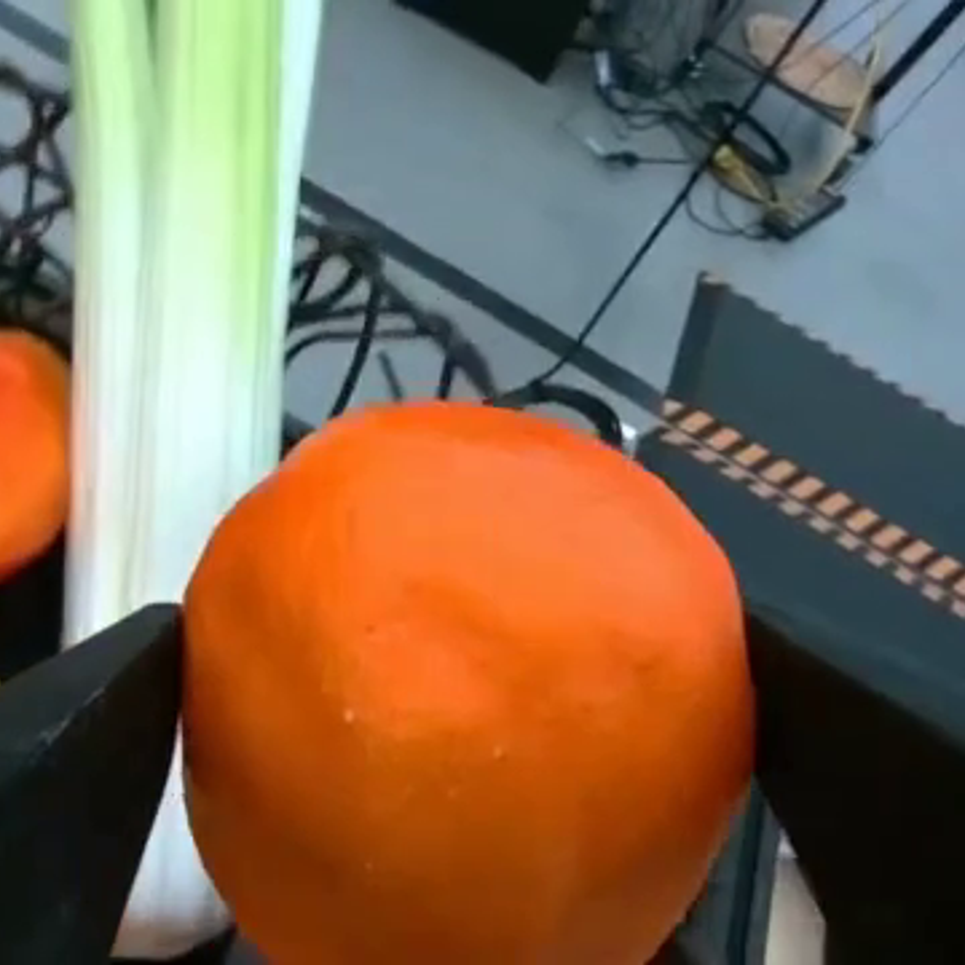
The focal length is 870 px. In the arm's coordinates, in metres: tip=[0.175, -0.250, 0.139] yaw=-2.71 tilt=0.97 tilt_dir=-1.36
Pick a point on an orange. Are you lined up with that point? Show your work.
Orange: pixel (467, 684)
Going straight down, the gripper lands at: (452, 634)
Error right in the image ≈ -0.008 m
Error up in the image ≈ -0.015 m
Image right, in the arm's axes = (cos(yaw), sin(yaw)) = (cos(-2.71), sin(-2.71)) = (-0.908, -0.418)
Image up, in the arm's axes = (-sin(yaw), cos(yaw)) = (0.418, -0.908)
Move = error right * image right + error up * image up = -0.008 * (-0.908, -0.418) + (-0.015) * (0.418, -0.908) = (0.001, 0.017) m
Goal = tip + move = (0.175, -0.250) + (0.001, 0.017) = (0.176, -0.233) m
Distance to move = sqrt(0.001^2 + 0.017^2) = 0.017 m
Lined up (within 0.02 m)? 0.017 < 0.02, so yes
